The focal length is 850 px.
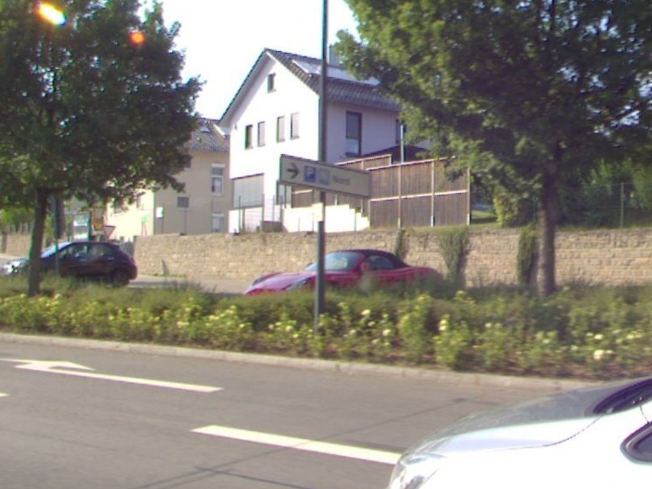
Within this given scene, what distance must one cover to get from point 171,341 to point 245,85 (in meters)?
38.9

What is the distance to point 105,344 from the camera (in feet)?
45.9

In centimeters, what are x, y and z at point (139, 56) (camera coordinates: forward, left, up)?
(1924, 387, 387)

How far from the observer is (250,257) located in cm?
4025

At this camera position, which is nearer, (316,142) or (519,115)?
(519,115)

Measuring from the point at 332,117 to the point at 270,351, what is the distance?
34109 mm

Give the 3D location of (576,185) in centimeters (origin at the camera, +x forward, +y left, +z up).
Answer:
(2481, -755, 172)

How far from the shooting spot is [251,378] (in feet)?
34.3

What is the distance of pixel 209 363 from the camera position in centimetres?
1187

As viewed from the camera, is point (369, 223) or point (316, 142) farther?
point (316, 142)

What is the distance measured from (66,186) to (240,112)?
3322 centimetres

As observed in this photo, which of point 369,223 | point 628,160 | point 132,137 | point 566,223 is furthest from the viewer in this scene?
point 369,223

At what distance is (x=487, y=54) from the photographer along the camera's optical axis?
10.5 metres

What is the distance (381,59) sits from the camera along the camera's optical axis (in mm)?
14057

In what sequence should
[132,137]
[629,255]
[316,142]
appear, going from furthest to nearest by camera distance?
[316,142] > [629,255] > [132,137]

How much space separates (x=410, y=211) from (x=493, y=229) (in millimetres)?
6133

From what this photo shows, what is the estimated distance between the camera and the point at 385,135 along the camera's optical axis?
46.9m

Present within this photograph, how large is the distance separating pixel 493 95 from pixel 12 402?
6.31 metres

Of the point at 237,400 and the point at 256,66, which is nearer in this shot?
the point at 237,400

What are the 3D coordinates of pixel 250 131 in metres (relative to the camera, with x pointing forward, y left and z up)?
(51.75, 4.20, 6.37)

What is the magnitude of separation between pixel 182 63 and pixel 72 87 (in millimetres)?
2533

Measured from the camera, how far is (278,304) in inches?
516

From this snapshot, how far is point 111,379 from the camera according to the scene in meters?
10.5
